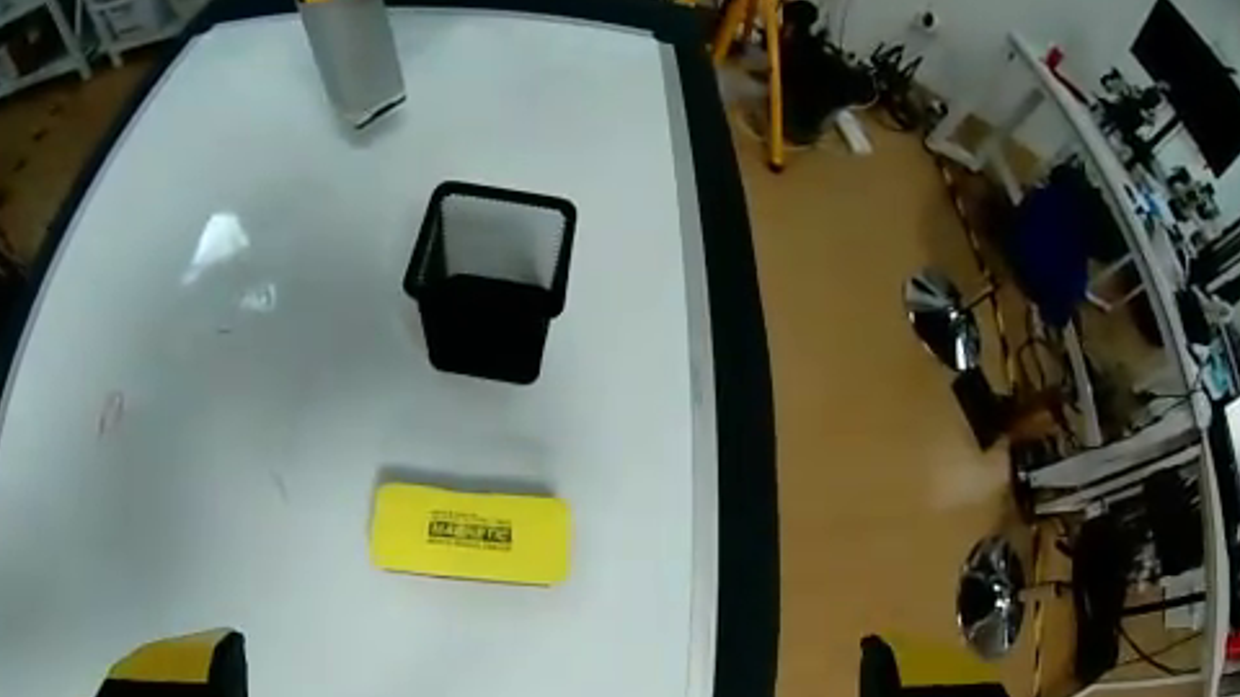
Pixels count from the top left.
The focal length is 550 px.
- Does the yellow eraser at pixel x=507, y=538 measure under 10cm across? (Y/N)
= Y.
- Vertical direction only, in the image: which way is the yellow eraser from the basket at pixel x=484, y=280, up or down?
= down
